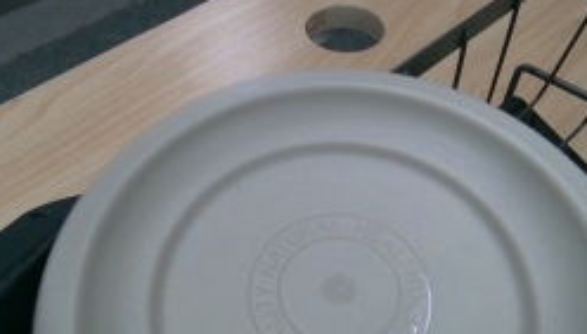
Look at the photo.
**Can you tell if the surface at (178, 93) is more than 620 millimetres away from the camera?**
no

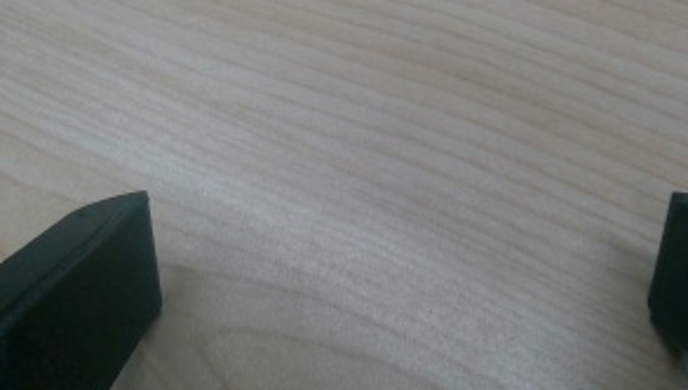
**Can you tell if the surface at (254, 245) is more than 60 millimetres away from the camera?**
yes

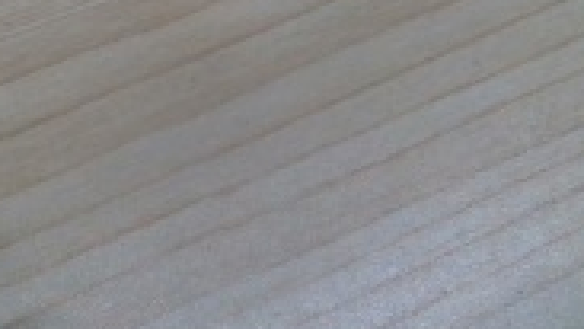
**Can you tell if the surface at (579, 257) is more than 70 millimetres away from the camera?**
yes

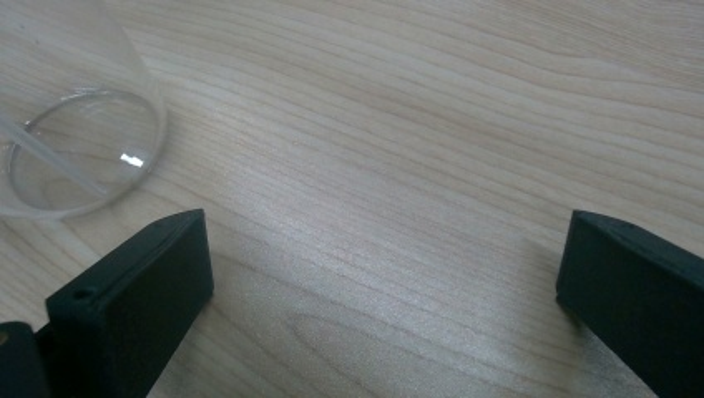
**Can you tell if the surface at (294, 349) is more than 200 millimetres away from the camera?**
no

